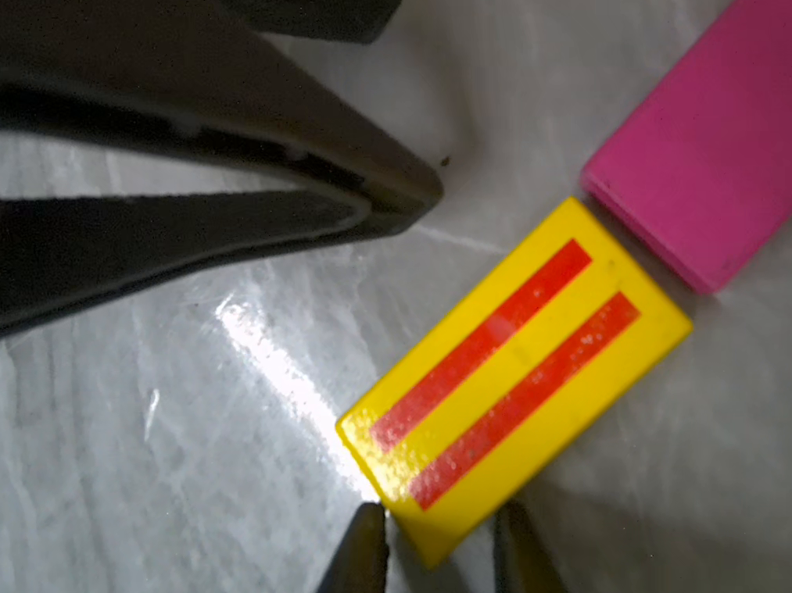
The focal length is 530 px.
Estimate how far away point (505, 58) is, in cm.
11.0
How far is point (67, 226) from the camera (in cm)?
7.1
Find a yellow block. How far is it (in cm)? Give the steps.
Location: (568, 321)
Opposite edges: (380, 495), (633, 261)
Apparent size = sqrt((633 - 380)^2 + (495 - 261)^2) = 345 px
Real size ≈ 5.7 cm
Distance from the camera = focal length * real size / apparent size = 530 * 5.7 / 345 = 8.8 cm
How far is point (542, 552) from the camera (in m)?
0.081
